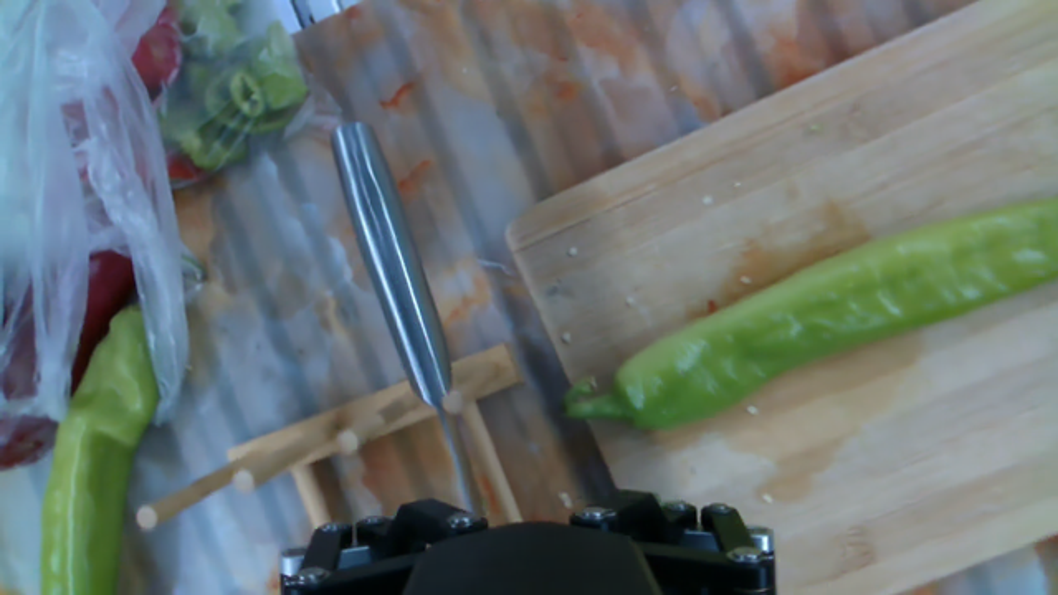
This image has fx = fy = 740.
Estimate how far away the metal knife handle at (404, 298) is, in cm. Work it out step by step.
Actual size ≈ 12.0 cm
Edges: (347, 124), (439, 405)
Size in pixels = √((439 − 347)² + (405 − 124)²) = 296 px
Depth = focal length × actual size / size in pixels = 740 × 12.0 / 296 = 30.0 cm
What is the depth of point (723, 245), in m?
0.359
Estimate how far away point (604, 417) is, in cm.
34.5
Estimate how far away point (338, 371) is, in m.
0.399
